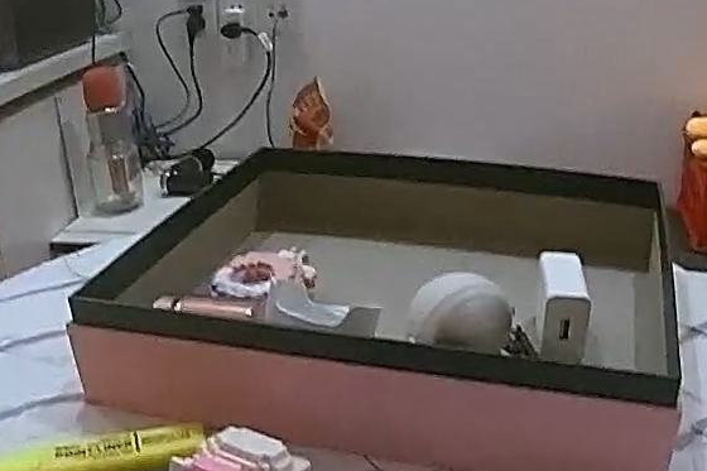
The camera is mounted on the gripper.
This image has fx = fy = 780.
Operator: Toward the pink box near (378, 225) in the image: is the white ball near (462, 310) moved up or down?
Robot: Up.
Operator: In the picture, would the white adapter be moved right or left to get to the pink box near (378, 225)?
Robot: Left.
Operator: Image-space vertical direction needed to move the white adapter onto the pink box near (378, 225): up or down?
Robot: Up.
Operator: Is the white ball narrow enough to fit between fingers with a 10 cm opening? Answer yes or no.
Robot: Yes.
Operator: Would a robot that picked up the white ball and carried it to the pink box near (378, 225) need to move it farther from the camera or closer to the camera?
Robot: Farther.
Operator: To get the white ball to the horizontal middle of the wrist-camera image, which way does it need to be moved sideways?
Robot: Left.
